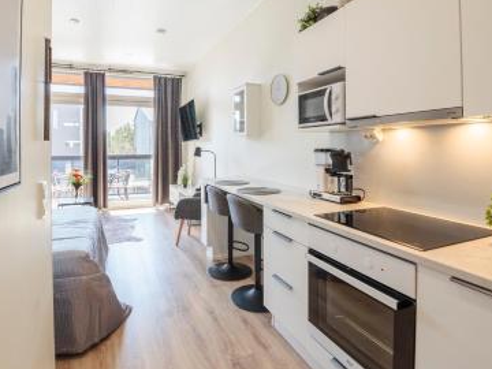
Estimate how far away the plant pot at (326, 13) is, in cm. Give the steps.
Endpoints: (316, 19), (337, 6)
True size: about 17.4 cm
Apparent size = sqrt((337 - 316)^2 + (19 - 6)^2) = 25 px
Focal length: about 300 px
Depth = focal length * true size / apparent size = 300 * 17.4 / 25 = 208.8 cm
